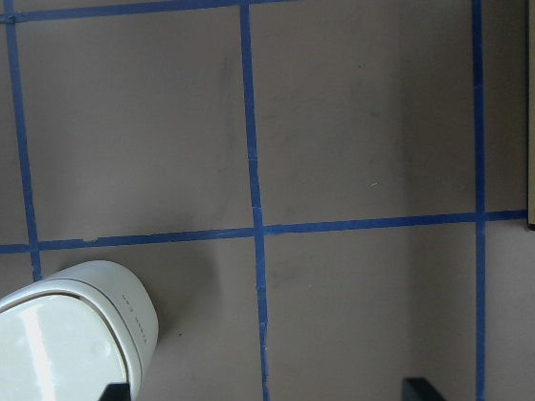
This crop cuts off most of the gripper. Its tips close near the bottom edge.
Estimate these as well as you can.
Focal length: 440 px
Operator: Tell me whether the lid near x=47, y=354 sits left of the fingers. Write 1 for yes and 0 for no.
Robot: 1
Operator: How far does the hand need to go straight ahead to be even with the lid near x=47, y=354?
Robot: 7.4 in.
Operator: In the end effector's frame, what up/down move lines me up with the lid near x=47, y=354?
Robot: 2.3 in down.
